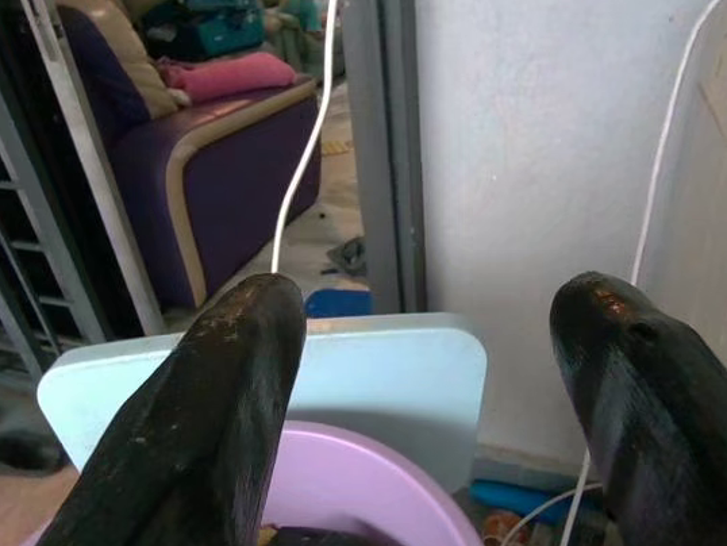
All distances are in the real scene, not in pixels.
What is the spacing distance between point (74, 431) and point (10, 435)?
0.861m

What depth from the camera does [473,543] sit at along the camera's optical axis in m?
0.306

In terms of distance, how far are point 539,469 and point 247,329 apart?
2.949 feet

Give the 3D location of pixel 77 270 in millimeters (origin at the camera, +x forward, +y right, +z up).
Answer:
(1036, -529, 4)

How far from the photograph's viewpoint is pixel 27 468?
3.488 feet

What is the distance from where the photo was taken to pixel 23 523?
978 mm

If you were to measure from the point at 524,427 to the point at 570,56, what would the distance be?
22.40 inches

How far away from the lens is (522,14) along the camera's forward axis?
23.63 inches

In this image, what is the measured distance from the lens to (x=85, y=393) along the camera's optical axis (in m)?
0.440

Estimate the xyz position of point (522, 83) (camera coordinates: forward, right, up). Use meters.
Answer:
(0.637, 0.189, 0.225)

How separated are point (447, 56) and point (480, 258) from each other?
0.905ft

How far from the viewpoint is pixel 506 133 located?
673 millimetres

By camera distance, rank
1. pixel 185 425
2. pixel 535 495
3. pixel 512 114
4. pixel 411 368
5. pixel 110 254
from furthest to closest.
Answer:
pixel 110 254
pixel 535 495
pixel 512 114
pixel 411 368
pixel 185 425

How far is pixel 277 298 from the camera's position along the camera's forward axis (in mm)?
92

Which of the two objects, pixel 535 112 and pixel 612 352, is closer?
pixel 612 352

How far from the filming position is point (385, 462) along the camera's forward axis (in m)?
0.356

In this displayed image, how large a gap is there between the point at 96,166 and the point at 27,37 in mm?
234

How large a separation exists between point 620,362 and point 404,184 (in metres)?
0.653

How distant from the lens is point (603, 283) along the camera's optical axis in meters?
0.087

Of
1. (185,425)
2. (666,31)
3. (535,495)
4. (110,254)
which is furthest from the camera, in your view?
(110,254)

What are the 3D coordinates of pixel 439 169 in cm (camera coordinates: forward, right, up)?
(72.5, 10.2, 13.8)

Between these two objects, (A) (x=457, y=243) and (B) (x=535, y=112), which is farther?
(A) (x=457, y=243)

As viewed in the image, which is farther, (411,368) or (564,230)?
(564,230)
